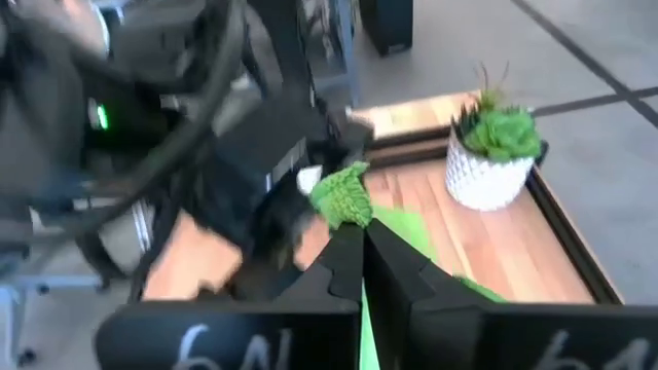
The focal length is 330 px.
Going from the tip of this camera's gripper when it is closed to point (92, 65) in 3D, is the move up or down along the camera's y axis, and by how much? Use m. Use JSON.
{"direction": "up", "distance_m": 0.072}

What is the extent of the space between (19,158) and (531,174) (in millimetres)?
690

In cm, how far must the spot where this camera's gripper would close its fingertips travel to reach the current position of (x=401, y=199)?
54.3

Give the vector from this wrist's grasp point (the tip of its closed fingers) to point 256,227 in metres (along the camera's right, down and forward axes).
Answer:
(-0.049, 0.004, 0.071)

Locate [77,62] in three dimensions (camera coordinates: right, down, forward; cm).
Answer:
(-10.5, -5.2, 13.8)

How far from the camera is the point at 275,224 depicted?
188mm

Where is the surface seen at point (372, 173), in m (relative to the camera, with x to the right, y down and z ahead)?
(0.093, -0.028, 0.691)

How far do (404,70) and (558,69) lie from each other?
0.97 m

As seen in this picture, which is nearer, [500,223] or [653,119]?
[500,223]

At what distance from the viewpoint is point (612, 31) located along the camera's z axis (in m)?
2.27

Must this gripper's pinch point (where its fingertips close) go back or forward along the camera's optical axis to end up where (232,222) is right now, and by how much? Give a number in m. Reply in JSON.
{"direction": "forward", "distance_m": 0.070}

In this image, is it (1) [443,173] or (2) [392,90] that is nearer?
(1) [443,173]

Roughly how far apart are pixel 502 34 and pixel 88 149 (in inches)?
115.74

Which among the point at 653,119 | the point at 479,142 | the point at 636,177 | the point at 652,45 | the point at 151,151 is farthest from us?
the point at 652,45

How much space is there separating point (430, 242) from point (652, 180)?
161.0cm

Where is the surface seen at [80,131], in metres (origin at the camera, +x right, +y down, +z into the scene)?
(-0.103, -0.023, 0.136)

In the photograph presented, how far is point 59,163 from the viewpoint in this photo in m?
0.13

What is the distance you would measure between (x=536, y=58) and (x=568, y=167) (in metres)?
1.00

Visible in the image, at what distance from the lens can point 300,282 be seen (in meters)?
0.07

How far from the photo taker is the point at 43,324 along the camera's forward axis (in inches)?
61.42

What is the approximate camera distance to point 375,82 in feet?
7.67

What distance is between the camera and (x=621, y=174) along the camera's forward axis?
1546 mm

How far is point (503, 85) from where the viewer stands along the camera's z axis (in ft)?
6.86

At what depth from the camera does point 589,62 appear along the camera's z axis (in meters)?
2.10

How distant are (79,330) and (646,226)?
2.52 meters

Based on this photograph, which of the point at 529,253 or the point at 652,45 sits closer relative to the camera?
the point at 529,253

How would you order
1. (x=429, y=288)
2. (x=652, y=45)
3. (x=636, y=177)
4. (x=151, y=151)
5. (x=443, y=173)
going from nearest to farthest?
(x=429, y=288), (x=151, y=151), (x=443, y=173), (x=636, y=177), (x=652, y=45)
